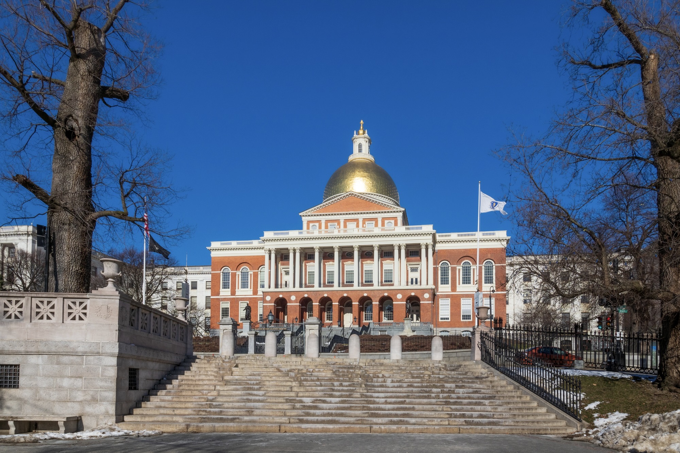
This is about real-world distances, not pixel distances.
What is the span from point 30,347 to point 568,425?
13.1 metres

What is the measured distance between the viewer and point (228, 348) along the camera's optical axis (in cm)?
2402

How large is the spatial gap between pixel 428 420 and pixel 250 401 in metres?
4.91

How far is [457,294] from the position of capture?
3086 inches

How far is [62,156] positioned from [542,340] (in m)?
18.5

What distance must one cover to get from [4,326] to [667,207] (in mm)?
16704

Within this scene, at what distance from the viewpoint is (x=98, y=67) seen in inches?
679

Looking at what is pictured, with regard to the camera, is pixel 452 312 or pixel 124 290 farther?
pixel 452 312

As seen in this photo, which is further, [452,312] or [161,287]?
[452,312]

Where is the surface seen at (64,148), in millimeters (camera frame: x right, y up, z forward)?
(-7373, 2095, 16688)

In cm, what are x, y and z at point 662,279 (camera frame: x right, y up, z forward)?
(867, -144, 1677)

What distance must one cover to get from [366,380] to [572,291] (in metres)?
6.60

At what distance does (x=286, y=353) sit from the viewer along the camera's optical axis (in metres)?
27.9

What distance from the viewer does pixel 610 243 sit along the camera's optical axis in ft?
58.3

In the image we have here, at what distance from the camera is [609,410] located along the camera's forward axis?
51.7 feet

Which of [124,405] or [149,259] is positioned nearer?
[124,405]

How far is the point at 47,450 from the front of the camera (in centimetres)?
1225

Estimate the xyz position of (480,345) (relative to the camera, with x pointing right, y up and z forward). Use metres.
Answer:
(4.83, -4.07, 21.39)

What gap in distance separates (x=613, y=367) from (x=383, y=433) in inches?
358

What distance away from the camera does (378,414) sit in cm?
1611

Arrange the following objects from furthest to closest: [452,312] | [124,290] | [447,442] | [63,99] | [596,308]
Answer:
[452,312] → [124,290] → [596,308] → [63,99] → [447,442]

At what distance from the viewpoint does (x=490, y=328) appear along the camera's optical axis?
73.2 feet

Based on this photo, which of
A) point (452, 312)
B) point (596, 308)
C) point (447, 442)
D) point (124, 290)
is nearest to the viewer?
point (447, 442)
